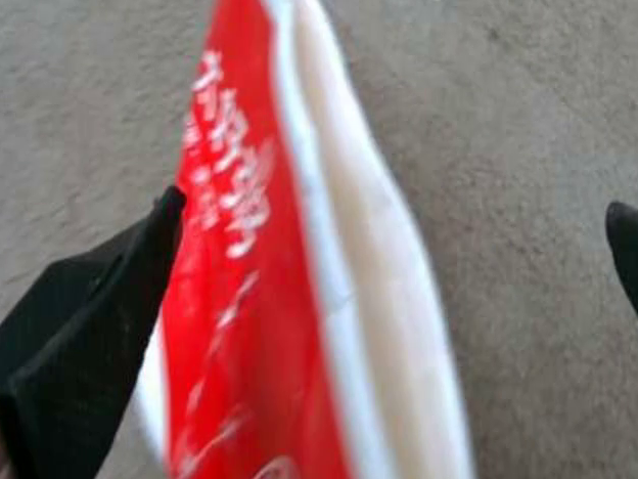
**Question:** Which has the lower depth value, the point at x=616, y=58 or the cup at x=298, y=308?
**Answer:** The cup at x=298, y=308

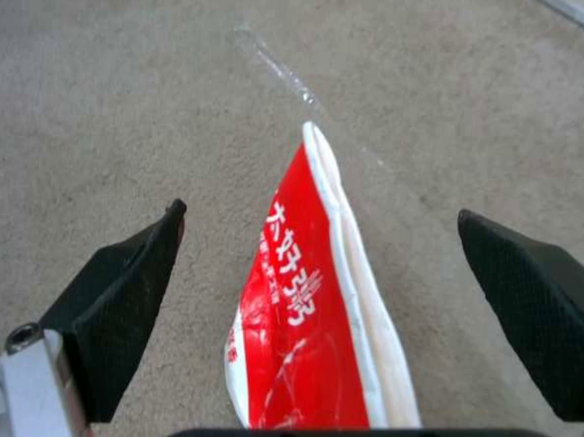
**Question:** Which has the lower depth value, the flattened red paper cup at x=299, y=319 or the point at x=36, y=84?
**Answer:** The flattened red paper cup at x=299, y=319

